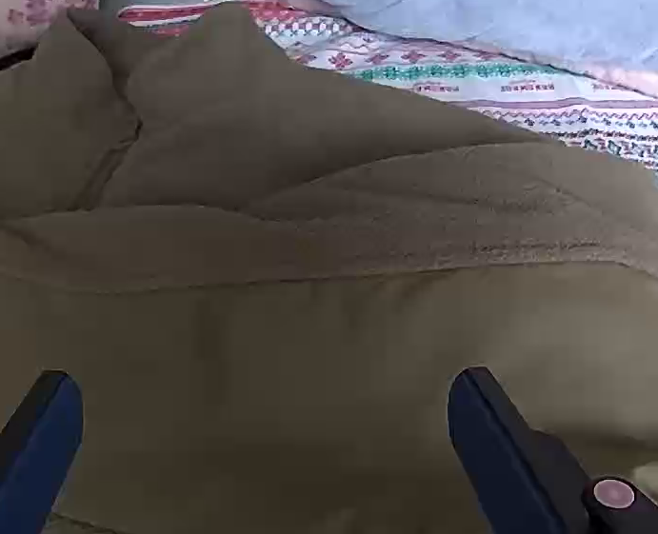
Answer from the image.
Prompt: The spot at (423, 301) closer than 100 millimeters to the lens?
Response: no

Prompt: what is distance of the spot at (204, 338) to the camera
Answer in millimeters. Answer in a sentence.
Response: The photo places the spot at (204, 338) at a depth of 230 millimeters.

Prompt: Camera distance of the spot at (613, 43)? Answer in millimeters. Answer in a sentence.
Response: The distance between the camera and the spot at (613, 43) comes out to 346 millimeters.

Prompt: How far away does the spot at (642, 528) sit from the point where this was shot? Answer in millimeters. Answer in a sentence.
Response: The range from the camera to the spot at (642, 528) is 70 millimeters.

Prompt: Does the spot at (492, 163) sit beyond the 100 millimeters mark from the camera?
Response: yes

